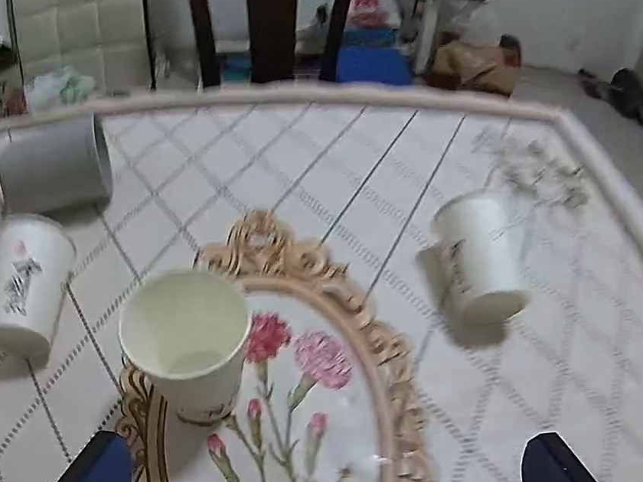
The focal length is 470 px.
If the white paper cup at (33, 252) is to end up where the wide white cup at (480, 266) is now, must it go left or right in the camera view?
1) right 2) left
1) right
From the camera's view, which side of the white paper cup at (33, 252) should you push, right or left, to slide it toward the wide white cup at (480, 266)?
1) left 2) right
1) left
